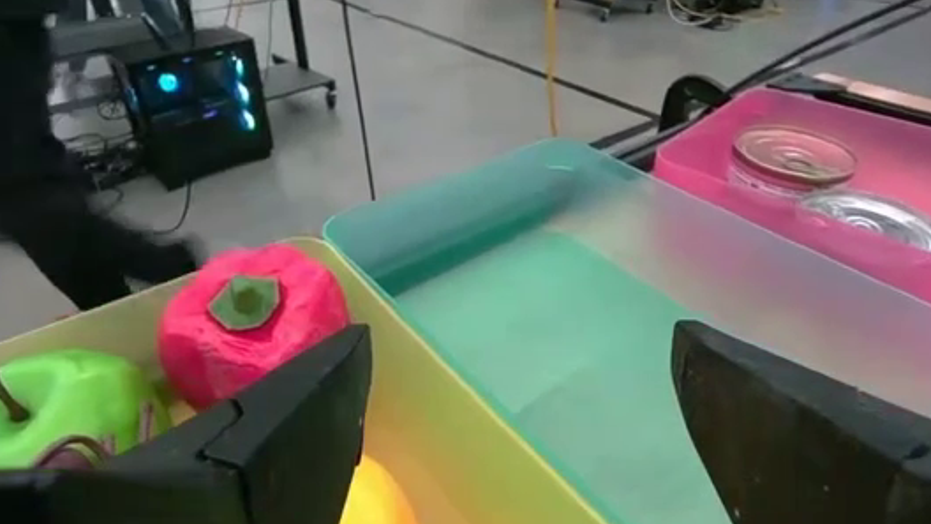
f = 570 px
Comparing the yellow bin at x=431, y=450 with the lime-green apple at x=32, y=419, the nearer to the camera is the lime-green apple.
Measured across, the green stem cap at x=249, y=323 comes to 27 millimetres.
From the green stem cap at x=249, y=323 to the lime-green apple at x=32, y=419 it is 73 millimetres.
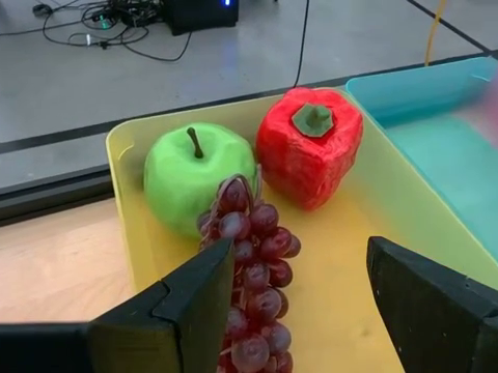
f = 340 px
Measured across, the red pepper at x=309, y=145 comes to 69 millimetres.
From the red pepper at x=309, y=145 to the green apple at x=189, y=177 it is 80 millimetres.
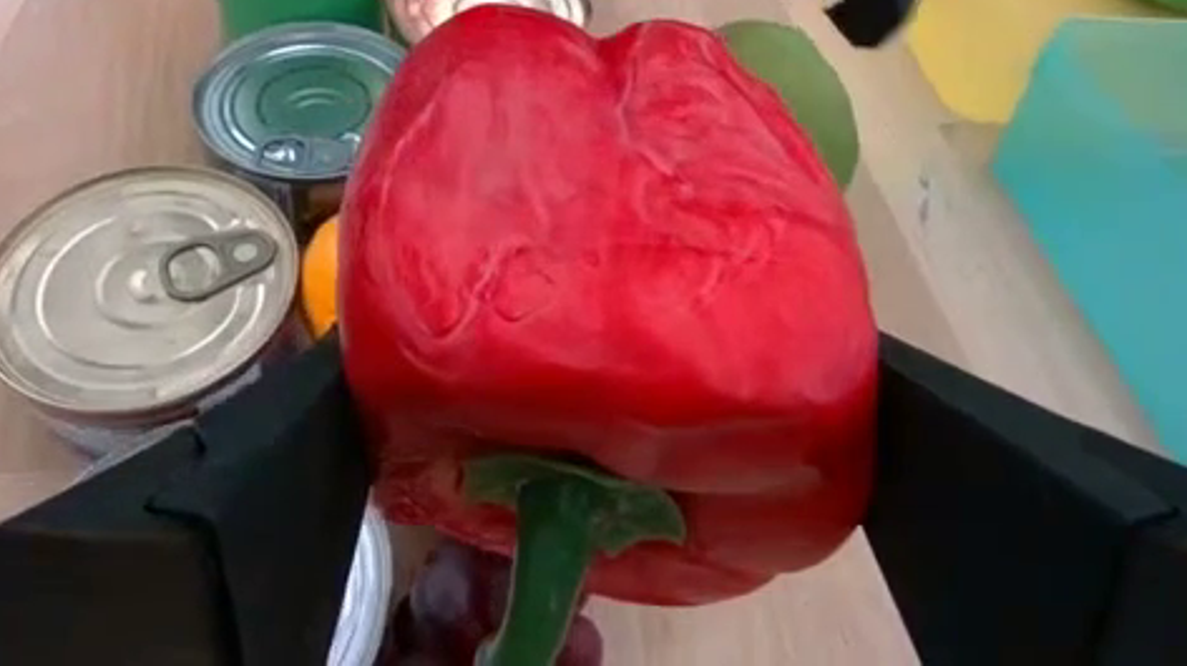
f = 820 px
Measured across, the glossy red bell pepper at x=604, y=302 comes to 57 millimetres.
